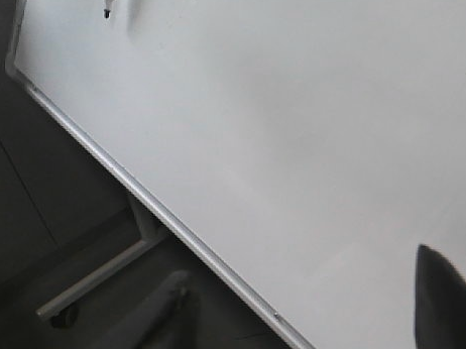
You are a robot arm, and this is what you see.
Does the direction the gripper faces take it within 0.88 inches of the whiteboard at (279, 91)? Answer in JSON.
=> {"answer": false}
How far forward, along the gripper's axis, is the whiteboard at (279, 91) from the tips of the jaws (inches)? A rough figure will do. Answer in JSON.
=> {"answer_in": 14}
